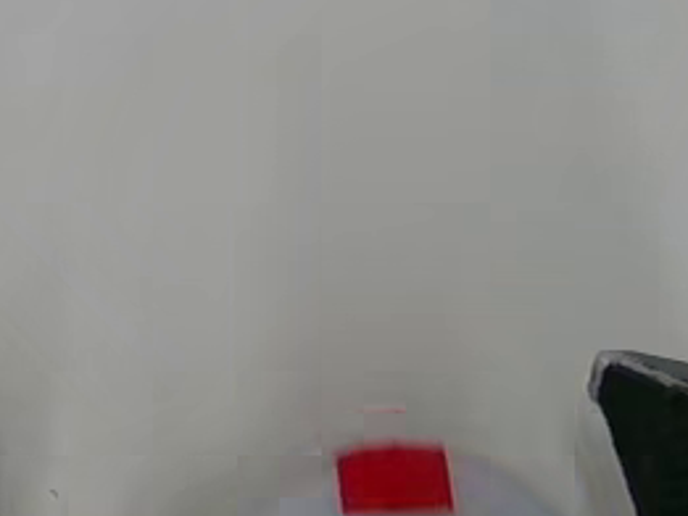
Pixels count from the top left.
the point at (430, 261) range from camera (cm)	14.0
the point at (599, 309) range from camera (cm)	13.4
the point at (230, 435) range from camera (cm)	12.1
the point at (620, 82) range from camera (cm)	16.3
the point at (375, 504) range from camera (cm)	10.6
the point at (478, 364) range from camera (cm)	12.7
